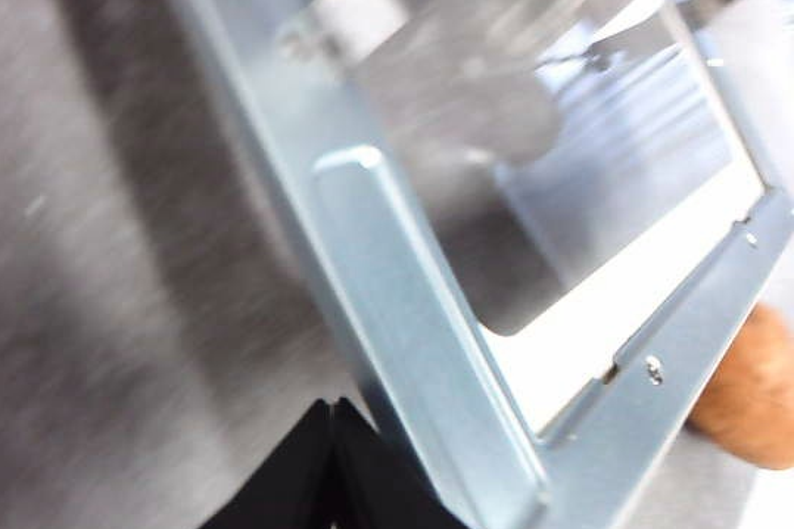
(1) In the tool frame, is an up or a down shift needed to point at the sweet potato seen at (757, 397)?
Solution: down
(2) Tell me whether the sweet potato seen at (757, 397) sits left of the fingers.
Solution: nope
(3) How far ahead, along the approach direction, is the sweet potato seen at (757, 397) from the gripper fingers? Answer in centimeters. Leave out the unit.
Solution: 14.0
